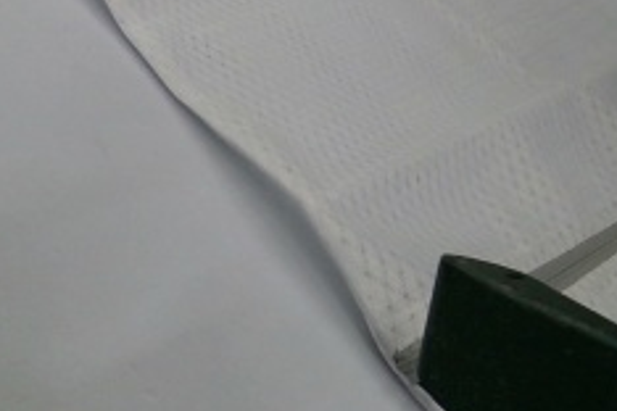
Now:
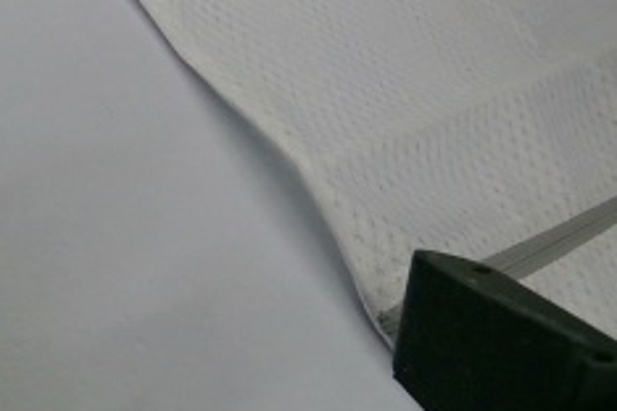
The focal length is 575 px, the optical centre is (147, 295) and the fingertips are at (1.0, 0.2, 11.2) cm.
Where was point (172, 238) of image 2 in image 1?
[174, 280]
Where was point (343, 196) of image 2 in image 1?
[349, 232]
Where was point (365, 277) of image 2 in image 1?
[377, 315]
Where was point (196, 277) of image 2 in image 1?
[201, 320]
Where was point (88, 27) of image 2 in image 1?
[79, 67]
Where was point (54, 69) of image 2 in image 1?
[45, 109]
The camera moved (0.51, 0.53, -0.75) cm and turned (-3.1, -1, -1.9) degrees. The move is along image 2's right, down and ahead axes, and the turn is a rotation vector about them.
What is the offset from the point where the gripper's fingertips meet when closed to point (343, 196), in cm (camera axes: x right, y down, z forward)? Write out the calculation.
Match in image 1: (349, 232)
Lens distortion: small
With the camera's turn undone = (349, 232) rotated by (3.1, 1, 1.9) degrees = (364, 207)
Shift in x = 364 - 343 = 21 px
Pixels from centre = 364 - 147 = 217 px
Depth = (focal length × move right - pixels from centre × move ahead) / shift = (575 × 0.51 - 217 × (-0.75)) / 21 = (293.25 - (-162.75)) / 21 = 456 / 21 = 21.7 cm
Right of the camera = (x - centre x) × depth / focal length = (343 - 147) × 21.7 / 575 = 7.4 cm
Down from the camera = (y - centre y) × depth / focal length = (196 - 295) × 21.7 / 575 = -3.7 cm
Offset = (right, down, depth) - fingertips = (7.4, -3.7, 21.7) - (1.0, 0.2, 11.2) = (6.4, -3.9, 10.5) cm
Between the fingers? no
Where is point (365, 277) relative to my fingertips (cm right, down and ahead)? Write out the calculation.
Match in image 1: (377, 315)
Lens distortion: small
With the camera's turn undone = (377, 315) rotated by (3.1, 1, 1.9) degrees = (388, 292)
Shift in x = 388 - 365 = 23 px
Pixels from centre = 388 - 147 = 241 px
Depth = (focal length × move right - pixels from centre × move ahead) / shift = (575 × 0.51 - 241 × (-0.75)) / 23 = (293.25 - (-180.75)) / 23 = 474 / 23 = 20.6 cm
Right of the camera = (x - centre x) × depth / focal length = (365 - 147) × 20.6 / 575 = 7.8 cm
Down from the camera = (y - centre y) × depth / focal length = (277 - 295) × 20.6 / 575 = -0.6 cm
Offset = (right, down, depth) - fingertips = (7.8, -0.6, 20.6) - (1.0, 0.2, 11.2) = (6.8, -0.8, 9.4) cm
Between the fingers? no
